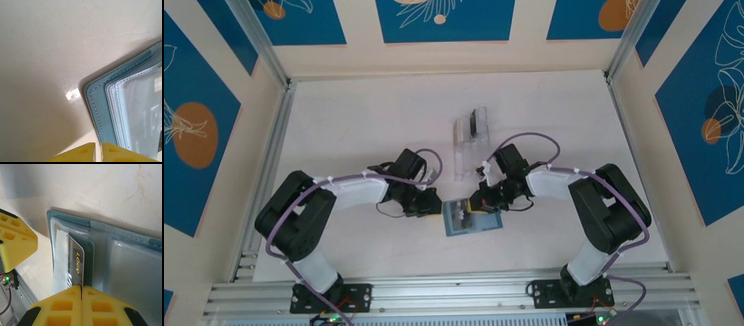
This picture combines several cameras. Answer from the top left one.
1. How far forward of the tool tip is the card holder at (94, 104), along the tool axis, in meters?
approx. 0.012 m
